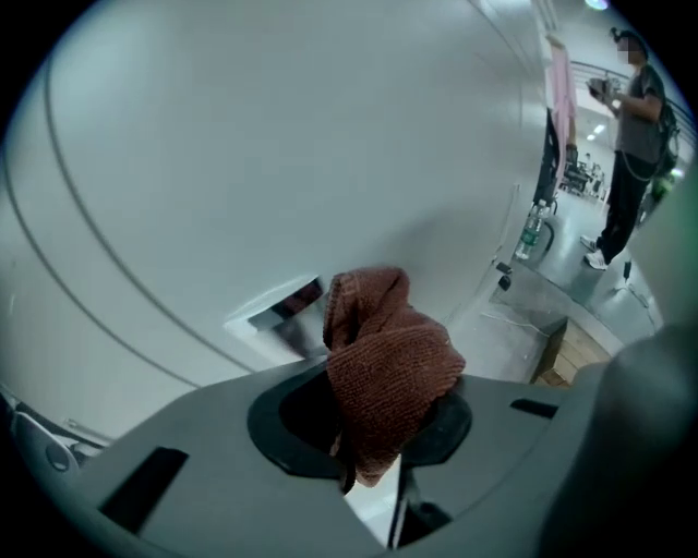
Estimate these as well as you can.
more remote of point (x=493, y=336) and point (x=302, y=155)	point (x=493, y=336)
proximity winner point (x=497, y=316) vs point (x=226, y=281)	point (x=226, y=281)
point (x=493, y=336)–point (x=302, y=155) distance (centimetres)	105.2
